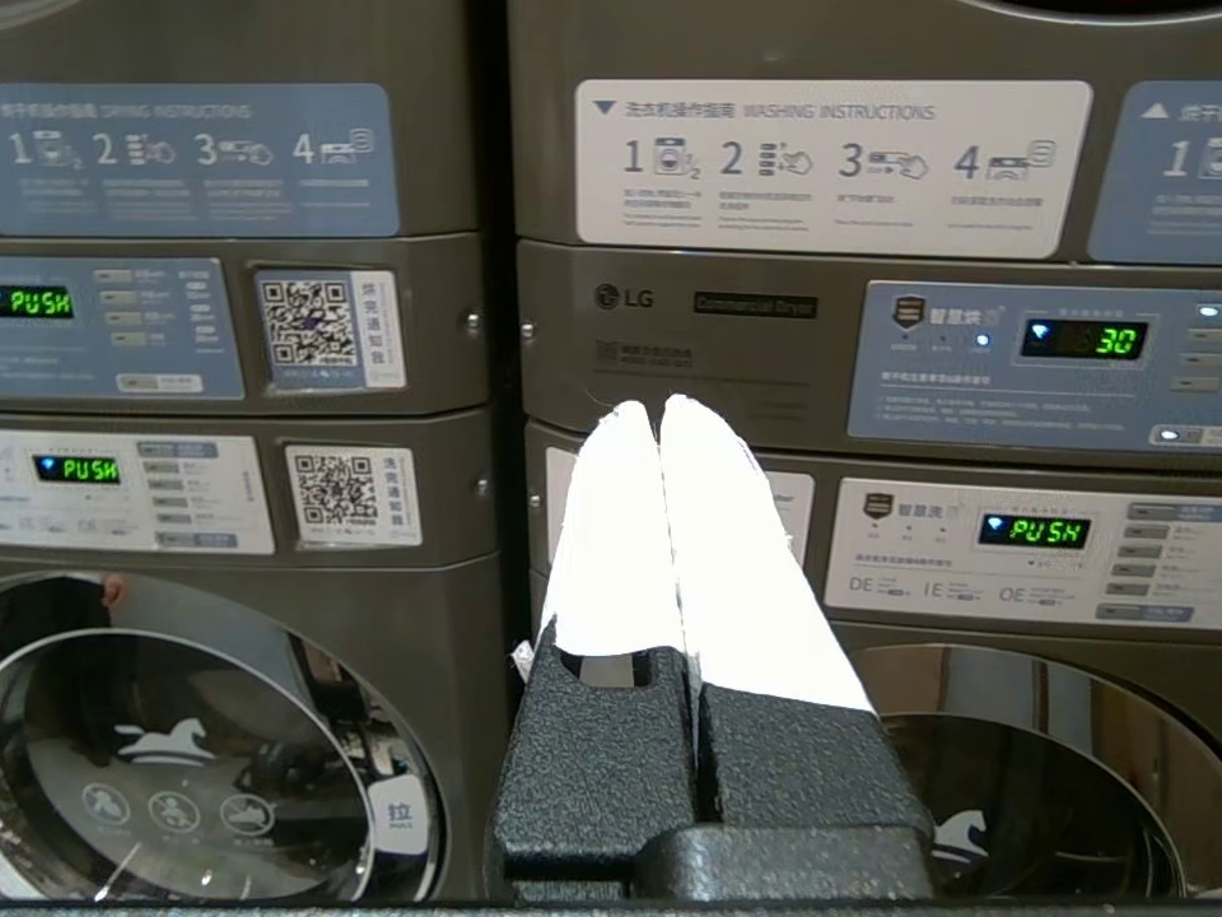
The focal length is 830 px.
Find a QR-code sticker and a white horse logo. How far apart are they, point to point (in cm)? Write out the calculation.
QR-code sticker: pixel (350, 479), depth ≈ 64.9 cm
White horse logo: pixel (158, 746), depth ≈ 80.1 cm
Gap across the image ≈ 35.1 cm
Depth gap = 80.1 − 64.9 = 15.2 cm
Straight-line distance = √(gap across the image² + depth gap²) = √(35.1² + 15.2²) = 38.2 cm
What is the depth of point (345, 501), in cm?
65.7
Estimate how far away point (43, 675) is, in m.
0.77
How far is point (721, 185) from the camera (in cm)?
49.7
